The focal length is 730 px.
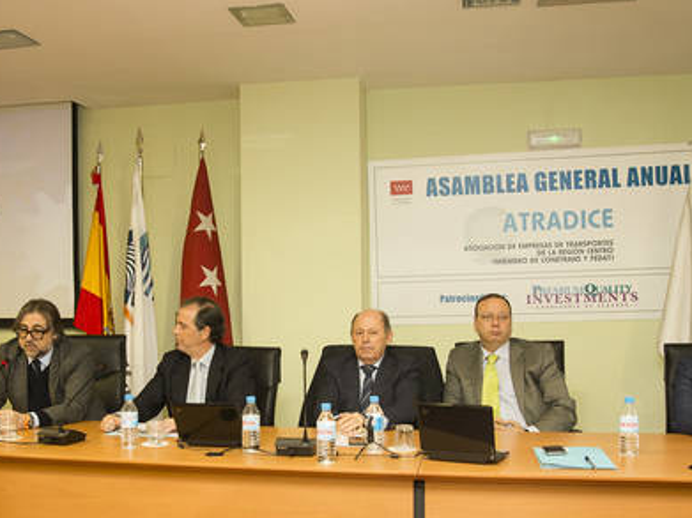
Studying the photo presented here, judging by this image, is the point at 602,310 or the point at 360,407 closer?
the point at 360,407

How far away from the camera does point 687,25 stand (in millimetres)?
3992

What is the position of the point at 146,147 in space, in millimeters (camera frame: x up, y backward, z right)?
(803, -5289, -1451)

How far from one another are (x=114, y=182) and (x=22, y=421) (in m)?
2.68

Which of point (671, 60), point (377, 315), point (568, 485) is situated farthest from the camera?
point (671, 60)

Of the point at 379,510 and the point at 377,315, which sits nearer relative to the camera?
the point at 379,510

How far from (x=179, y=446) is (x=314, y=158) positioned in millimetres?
2481

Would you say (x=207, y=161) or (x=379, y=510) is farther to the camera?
(x=207, y=161)

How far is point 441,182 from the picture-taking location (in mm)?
4956

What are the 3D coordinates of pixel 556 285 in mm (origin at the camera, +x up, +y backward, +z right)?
(-178, -4822, 1350)

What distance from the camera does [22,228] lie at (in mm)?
5212

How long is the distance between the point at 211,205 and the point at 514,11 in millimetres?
2358

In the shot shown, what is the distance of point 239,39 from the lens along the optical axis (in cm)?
402

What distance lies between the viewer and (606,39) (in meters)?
4.19

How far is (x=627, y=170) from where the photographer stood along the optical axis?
189 inches

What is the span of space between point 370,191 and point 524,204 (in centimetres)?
100

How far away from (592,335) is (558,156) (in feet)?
3.84

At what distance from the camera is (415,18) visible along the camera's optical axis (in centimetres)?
379

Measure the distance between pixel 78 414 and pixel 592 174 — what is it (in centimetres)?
343

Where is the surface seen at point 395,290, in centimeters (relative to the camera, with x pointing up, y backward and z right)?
(-22, -492, 33)

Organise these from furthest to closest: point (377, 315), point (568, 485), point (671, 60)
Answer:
point (671, 60), point (377, 315), point (568, 485)

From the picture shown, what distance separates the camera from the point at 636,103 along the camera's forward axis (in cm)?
485

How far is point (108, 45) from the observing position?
13.3 ft
